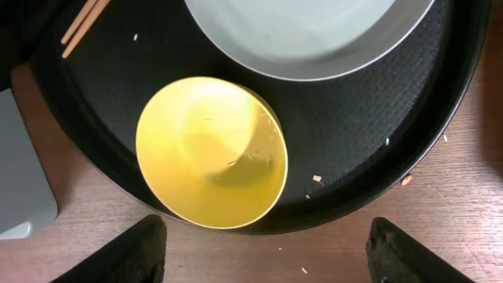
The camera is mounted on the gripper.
State whether the yellow bowl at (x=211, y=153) appears left or right of the gripper.
left
Project the fingertip-to-yellow bowl vector onto the approach axis: how long is it? Use cm. Roughly is fine.
18 cm
Robot, how far forward along the gripper's axis is the black tray at (x=394, y=101) from your fingertips? Use cm. Roughly is fine.
16 cm
How far left/right must the TCP travel to sit in line with the black tray at (x=394, y=101)? Use cm. Roughly is fine.
10 cm to the right
